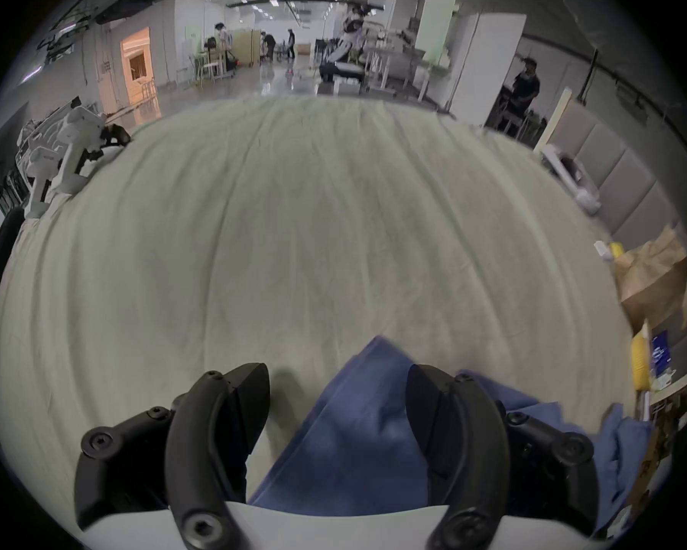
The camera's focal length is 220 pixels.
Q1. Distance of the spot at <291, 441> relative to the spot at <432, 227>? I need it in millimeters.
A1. 203 millimeters

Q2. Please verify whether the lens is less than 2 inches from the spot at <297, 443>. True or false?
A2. False

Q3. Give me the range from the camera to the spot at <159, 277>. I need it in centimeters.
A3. 13 centimeters

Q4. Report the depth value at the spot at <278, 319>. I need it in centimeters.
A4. 13 centimeters

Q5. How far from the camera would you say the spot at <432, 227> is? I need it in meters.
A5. 0.19 meters

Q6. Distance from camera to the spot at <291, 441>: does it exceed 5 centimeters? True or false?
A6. True

